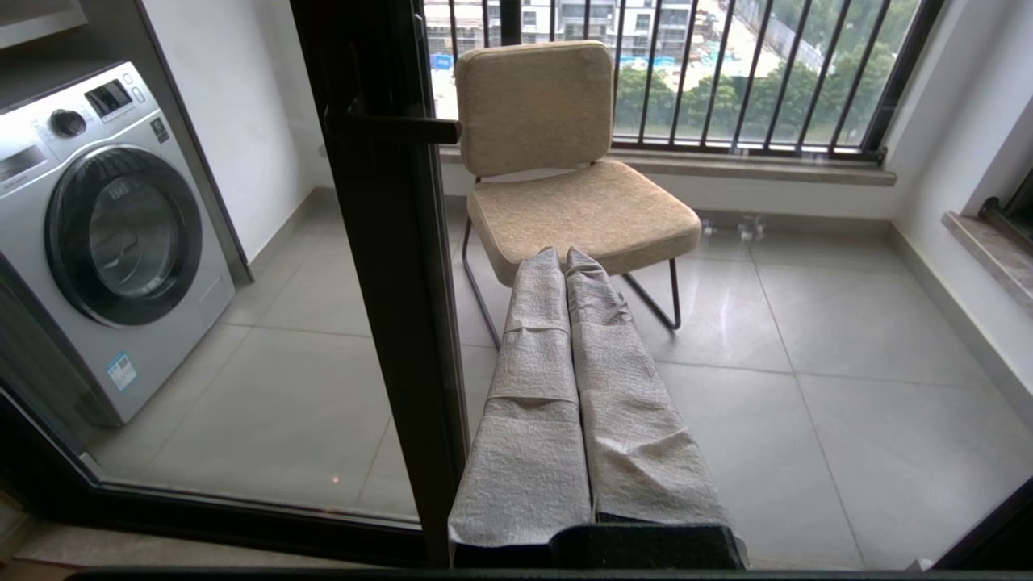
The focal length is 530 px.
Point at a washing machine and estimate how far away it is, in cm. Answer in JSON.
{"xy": [109, 244], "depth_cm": 130.1}
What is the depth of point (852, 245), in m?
2.03
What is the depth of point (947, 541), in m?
1.20
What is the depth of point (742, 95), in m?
1.96
